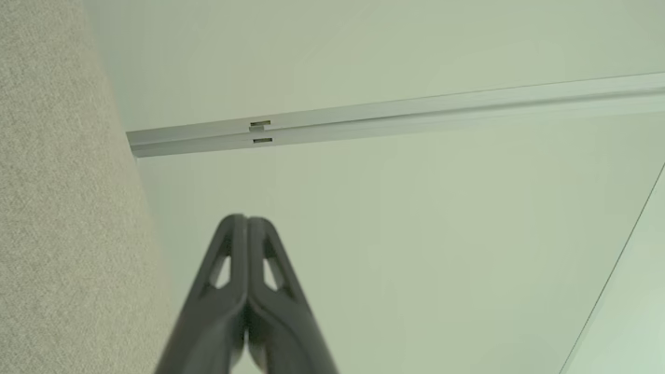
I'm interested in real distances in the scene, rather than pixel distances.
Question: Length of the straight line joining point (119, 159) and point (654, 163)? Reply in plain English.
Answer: Somewhere around 91.9 centimetres.

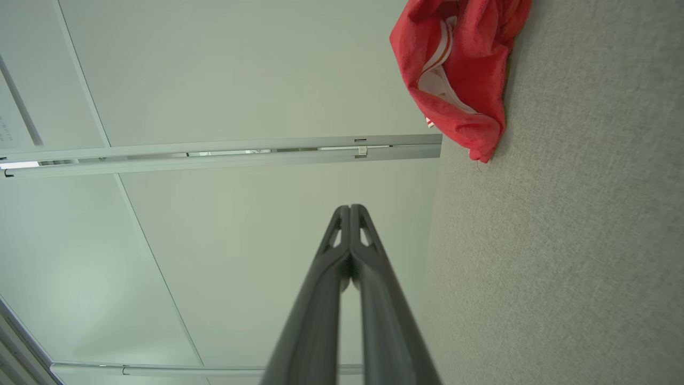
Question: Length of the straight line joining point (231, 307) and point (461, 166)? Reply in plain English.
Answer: Somewhere around 95.9 centimetres.

